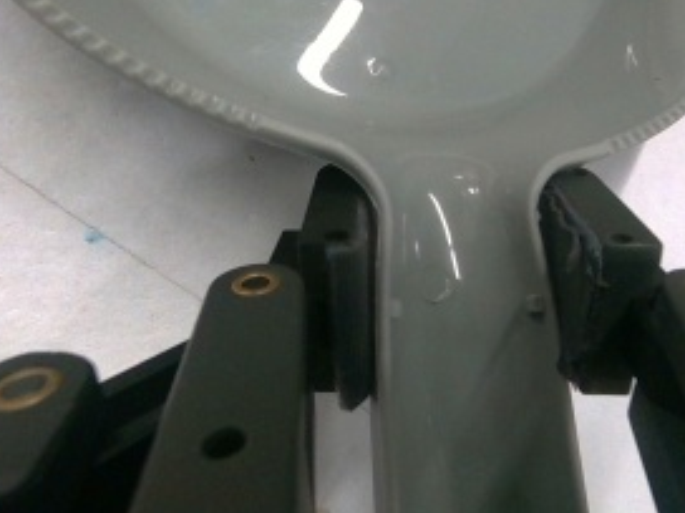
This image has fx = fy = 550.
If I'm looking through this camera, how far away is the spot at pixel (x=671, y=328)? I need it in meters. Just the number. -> 0.068
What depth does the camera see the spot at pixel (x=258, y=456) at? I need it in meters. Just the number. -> 0.054
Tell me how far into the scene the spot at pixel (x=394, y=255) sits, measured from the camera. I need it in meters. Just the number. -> 0.090
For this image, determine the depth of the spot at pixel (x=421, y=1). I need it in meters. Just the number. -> 0.120
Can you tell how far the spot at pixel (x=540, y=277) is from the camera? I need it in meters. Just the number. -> 0.089
